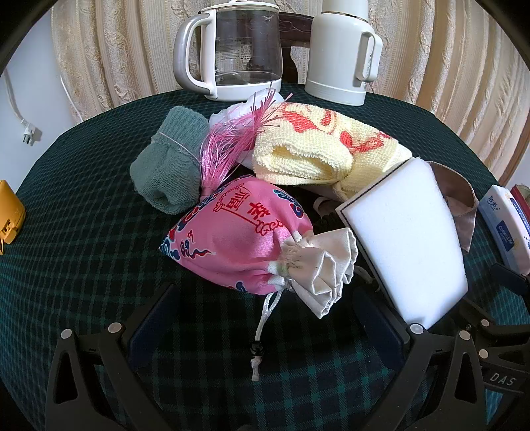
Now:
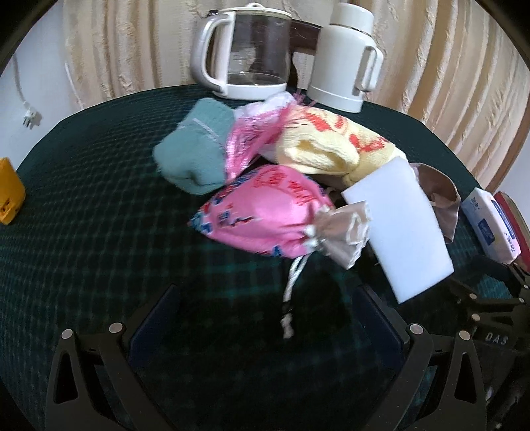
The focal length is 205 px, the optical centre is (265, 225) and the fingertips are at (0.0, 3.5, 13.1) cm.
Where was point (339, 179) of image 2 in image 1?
[329, 188]
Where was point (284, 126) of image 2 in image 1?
[257, 130]
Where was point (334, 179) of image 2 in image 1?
[323, 188]
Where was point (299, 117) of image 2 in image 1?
[276, 117]
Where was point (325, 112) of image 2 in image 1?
[309, 108]
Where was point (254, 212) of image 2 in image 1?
[210, 243]
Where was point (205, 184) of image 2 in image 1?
[177, 203]
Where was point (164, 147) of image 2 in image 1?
[136, 164]
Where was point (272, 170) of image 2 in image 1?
[236, 188]
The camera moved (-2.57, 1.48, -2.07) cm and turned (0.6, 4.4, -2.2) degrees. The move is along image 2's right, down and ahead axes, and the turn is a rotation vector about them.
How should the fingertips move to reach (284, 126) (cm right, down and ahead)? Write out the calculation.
Same point in image 1: (257, 130)
Lens distortion: small
With the camera's turn undone = (257, 130) rotated by (-0.6, -4.4, 2.2) degrees = (245, 132)
Shift in x = 245 - 284 = -39 px
Pixels from centre = 245 - 265 = -20 px
Depth = (focal length * move right - pixels from centre * move ahead) / shift = (205 * (-2.57) - (-20) * (-2.07)) / (-39) = (-526.85 - 41.4) / (-39) = -568.25 / (-39) = 14.6 cm
Right of the camera ≈ 1.4 cm
Down from the camera ≈ -7.6 cm
Offset = (right, down, depth) - fingertips = (1.4, -7.6, 14.6) - (0.0, 3.5, 13.1) = (1.4, -11.1, 1.5) cm
Between the fingers? no
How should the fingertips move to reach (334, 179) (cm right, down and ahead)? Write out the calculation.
Same point in image 1: (323, 188)
Lens distortion: too large to triangulate
Depth ≈ 15.8 cm
Right of the camera ≈ 5.6 cm
Down from the camera ≈ -3.7 cm
Offset = (right, down, depth) - fingertips = (5.6, -3.7, 15.8) - (0.0, 3.5, 13.1) = (5.6, -7.2, 2.7) cm
Between the fingers? no
